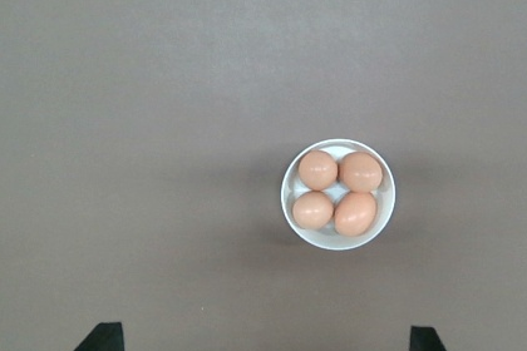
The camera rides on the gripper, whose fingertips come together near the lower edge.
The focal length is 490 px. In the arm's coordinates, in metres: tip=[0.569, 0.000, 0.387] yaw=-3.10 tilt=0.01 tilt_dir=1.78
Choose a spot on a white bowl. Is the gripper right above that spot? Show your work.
White bowl: pixel (323, 238)
Going straight down, the gripper lands at: (289, 175)
Error right in the image ≈ 0.035 m
Error up in the image ≈ -0.070 m
Image right, in the arm's axes = (cos(yaw), sin(yaw)) = (cos(-3.10), sin(-3.10)) = (-0.999, -0.042)
Image up, in the arm's axes = (-sin(yaw), cos(yaw)) = (0.042, -0.999)
Move = error right * image right + error up * image up = 0.035 * (-0.999, -0.042) + (-0.070) * (0.042, -0.999) = (-0.038, 0.068) m
Target = tip + move = (0.569, 0.000) + (-0.038, 0.068) = (0.531, 0.068) m
Length of the move = sqrt((-0.038)^2 + 0.068^2) = 0.078 m
Lined up (within 0.02 m)? 0.078 >= 0.02, so no
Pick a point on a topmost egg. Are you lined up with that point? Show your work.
Topmost egg: pixel (318, 169)
Going straight down, the gripper lands at: (289, 175)
Error right in the image ≈ 0.030 m
Error up in the image ≈ 0.008 m
Image right, in the arm's axes = (cos(yaw), sin(yaw)) = (cos(-3.10), sin(-3.10)) = (-0.999, -0.042)
Image up, in the arm's axes = (-sin(yaw), cos(yaw)) = (0.042, -0.999)
Move = error right * image right + error up * image up = 0.030 * (-0.999, -0.042) + 0.008 * (0.042, -0.999) = (-0.030, -0.009) m
Target = tip + move = (0.569, 0.000) + (-0.030, -0.009) = (0.539, -0.009) m
Length of the move = sqrt((-0.030)^2 + (-0.009)^2) = 0.031 m
Lined up (within 0.02 m)? 0.031 >= 0.02, so no
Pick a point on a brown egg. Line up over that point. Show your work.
Brown egg: pixel (354, 217)
Going straight down, the gripper lands at: (289, 175)
Error right in the image ≈ 0.067 m
Error up in the image ≈ -0.043 m
Image right, in the arm's axes = (cos(yaw), sin(yaw)) = (cos(-3.10), sin(-3.10)) = (-0.999, -0.042)
Image up, in the arm's axes = (-sin(yaw), cos(yaw)) = (0.042, -0.999)
Move = error right * image right + error up * image up = 0.067 * (-0.999, -0.042) + (-0.043) * (0.042, -0.999) = (-0.069, 0.040) m
Target = tip + move = (0.569, 0.000) + (-0.069, 0.040) = (0.500, 0.040) m
Length of the move = sqrt((-0.069)^2 + 0.040^2) = 0.080 m
Lined up before moving (within 0.02 m)? 0.080 >= 0.02, so no
